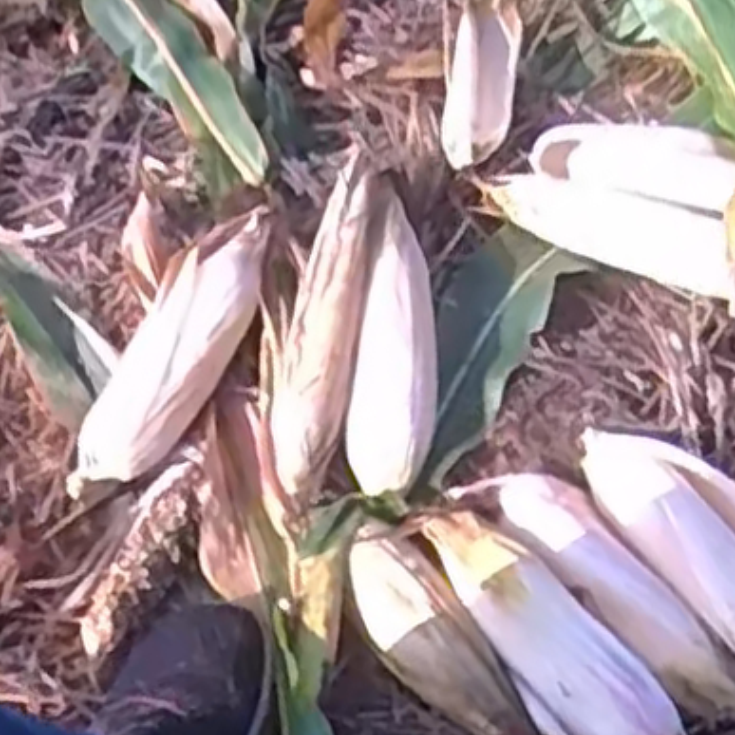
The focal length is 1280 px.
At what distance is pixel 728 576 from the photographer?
2.725 feet

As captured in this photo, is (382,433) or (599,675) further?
(382,433)

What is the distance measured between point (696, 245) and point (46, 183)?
566 mm

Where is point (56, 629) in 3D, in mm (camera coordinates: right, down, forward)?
(-219, 185, 895)

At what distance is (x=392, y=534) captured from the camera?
871 millimetres

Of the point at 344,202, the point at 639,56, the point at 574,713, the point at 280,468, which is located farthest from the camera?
the point at 639,56

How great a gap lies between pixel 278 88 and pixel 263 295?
23.0cm

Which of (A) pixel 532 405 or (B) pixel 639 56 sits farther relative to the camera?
(B) pixel 639 56

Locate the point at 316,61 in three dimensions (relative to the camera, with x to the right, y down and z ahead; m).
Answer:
(-0.047, -0.284, 1.233)

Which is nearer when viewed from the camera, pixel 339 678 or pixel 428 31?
pixel 339 678

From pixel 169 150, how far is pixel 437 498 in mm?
437

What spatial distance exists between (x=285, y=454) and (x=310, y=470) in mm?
21

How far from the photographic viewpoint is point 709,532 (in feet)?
2.803

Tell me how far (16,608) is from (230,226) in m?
0.332

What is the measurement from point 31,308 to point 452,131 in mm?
375

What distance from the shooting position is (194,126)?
3.806 feet

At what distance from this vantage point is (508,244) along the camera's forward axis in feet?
3.482

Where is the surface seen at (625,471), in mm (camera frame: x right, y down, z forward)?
(187, 76, 917)

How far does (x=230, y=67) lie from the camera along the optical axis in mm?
1173

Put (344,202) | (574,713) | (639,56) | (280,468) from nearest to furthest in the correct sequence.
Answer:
(574,713) < (280,468) < (344,202) < (639,56)

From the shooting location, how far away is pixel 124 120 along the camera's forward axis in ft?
3.869

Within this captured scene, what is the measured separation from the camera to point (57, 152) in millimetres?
1156

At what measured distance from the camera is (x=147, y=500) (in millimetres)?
943
